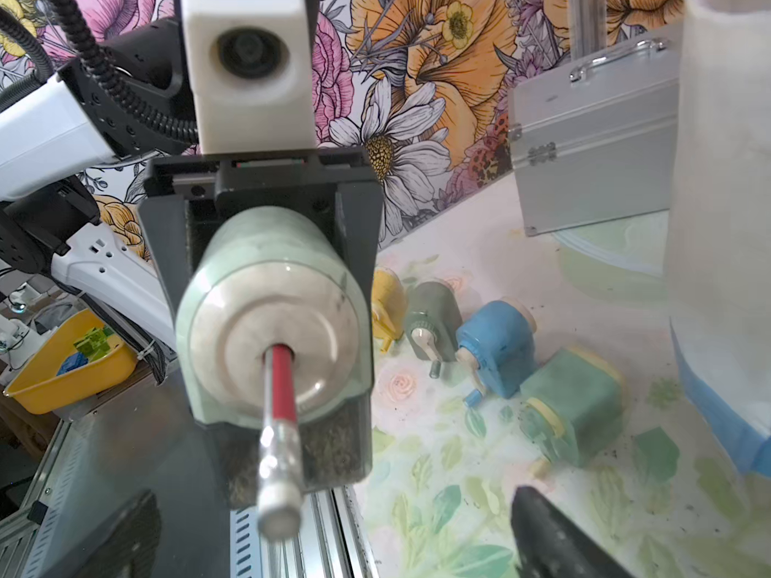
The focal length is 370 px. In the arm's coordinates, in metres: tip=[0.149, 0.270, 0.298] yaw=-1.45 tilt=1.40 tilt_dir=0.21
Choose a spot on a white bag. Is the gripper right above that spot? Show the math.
White bag: pixel (770, 212)
Spot straight below the gripper: (335, 503)
Offset right in the picture ~ 0.181 m
Offset up in the picture ~ 0.105 m
Picture right, in the arm's axes = (cos(yaw), sin(yaw)) = (cos(-1.45), sin(-1.45)) = (0.121, -0.993)
Picture up, in the arm's axes = (-sin(yaw), cos(yaw)) = (0.993, 0.121)
Move = offset right * picture right + offset up * picture up = 0.181 * (0.121, -0.993) + 0.105 * (0.993, 0.121) = (0.126, -0.167) m
Goal = tip + move = (0.149, 0.270) + (0.126, -0.167) = (0.275, 0.103) m
Distance to move = sqrt(0.126**2 + (-0.167)**2) = 0.209 m
Lined up (within 0.02 m)? 0.209 >= 0.02, so no
